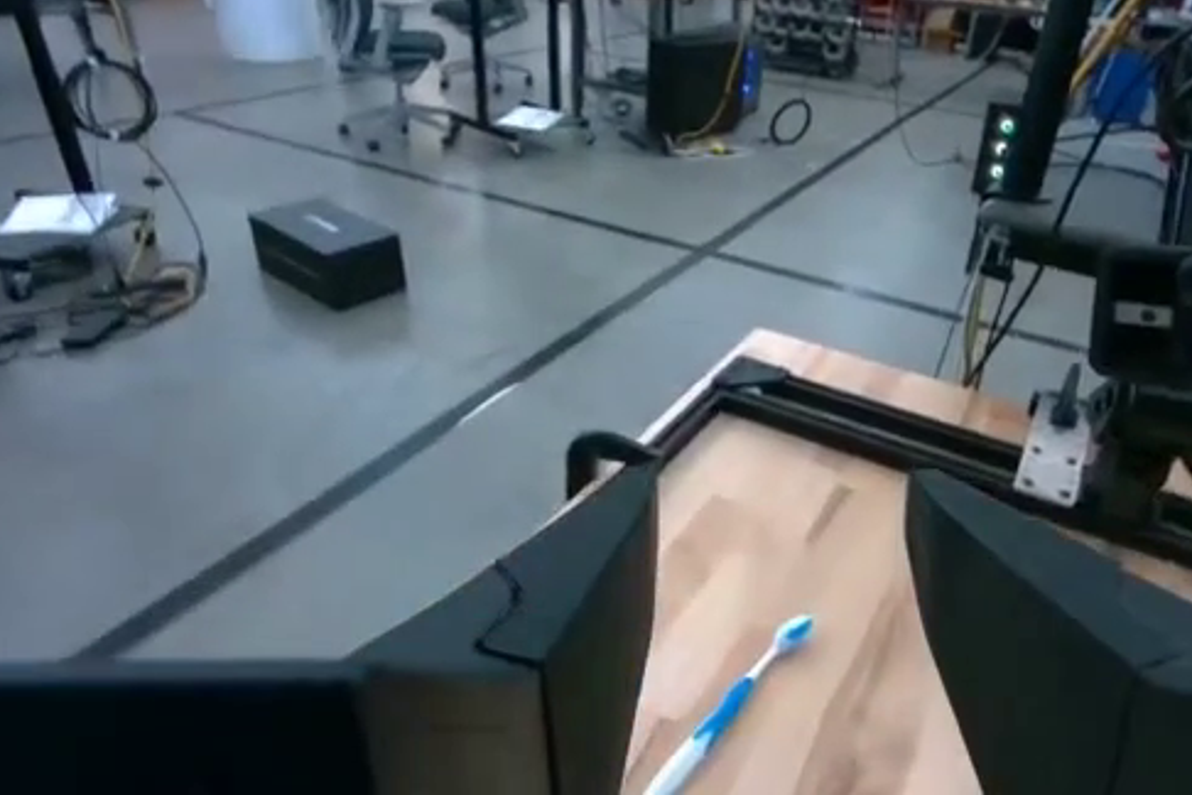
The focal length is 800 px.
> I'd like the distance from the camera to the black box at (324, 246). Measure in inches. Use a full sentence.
The depth of the black box at (324, 246) is 104.1 in.
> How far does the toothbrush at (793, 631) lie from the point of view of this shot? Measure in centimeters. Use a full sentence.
The toothbrush at (793, 631) is at a depth of 53.7 cm.
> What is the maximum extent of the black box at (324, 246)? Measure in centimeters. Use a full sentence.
In real life, the black box at (324, 246) is about 62.2 cm long.
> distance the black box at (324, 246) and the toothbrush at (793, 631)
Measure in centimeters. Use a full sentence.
The segment joining the black box at (324, 246) and the toothbrush at (793, 631) has a length of 256.4 cm.
